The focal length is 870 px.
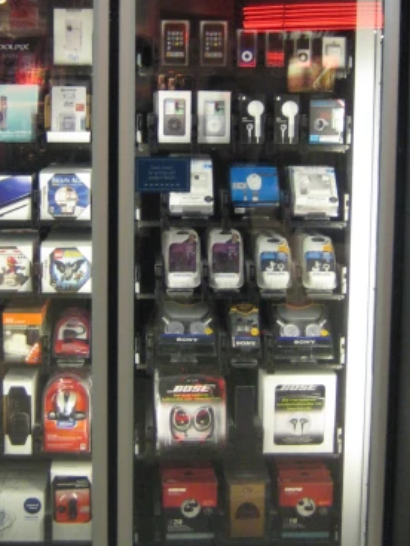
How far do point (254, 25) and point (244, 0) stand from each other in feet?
0.29

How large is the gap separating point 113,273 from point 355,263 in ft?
2.45

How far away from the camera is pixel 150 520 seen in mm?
2937

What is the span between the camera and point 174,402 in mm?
2889

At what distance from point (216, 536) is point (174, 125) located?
1.36 metres

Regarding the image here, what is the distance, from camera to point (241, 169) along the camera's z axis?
2.77 metres

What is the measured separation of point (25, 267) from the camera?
277cm

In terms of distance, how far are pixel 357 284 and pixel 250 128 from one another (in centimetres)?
59

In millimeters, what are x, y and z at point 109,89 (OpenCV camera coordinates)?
(-273, -524, 2436)

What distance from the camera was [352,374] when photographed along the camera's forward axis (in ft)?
9.10

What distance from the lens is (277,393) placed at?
9.54ft

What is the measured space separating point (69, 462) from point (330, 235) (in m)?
1.17

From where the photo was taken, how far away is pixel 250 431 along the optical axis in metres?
3.03

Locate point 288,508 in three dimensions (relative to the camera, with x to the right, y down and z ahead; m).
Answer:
(0.28, 0.78, 2.98)

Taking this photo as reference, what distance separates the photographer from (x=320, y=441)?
9.59 ft

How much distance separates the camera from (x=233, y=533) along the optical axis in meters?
2.96

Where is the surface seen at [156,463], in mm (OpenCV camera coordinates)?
(-171, 665, 3111)

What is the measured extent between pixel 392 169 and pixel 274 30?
0.58 meters
